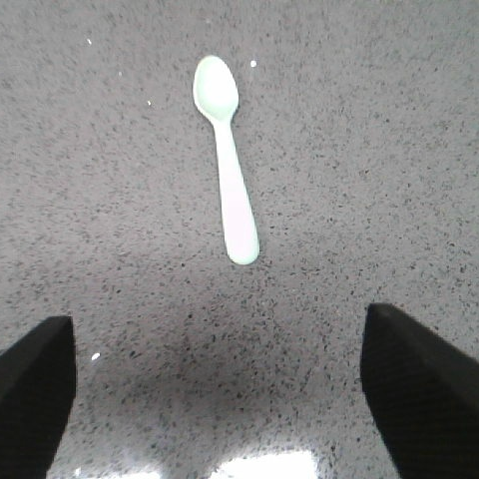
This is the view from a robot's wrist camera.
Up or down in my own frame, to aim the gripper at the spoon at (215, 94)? up
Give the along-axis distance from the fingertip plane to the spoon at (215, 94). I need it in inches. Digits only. 10.4
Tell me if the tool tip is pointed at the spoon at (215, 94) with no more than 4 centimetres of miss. Yes.
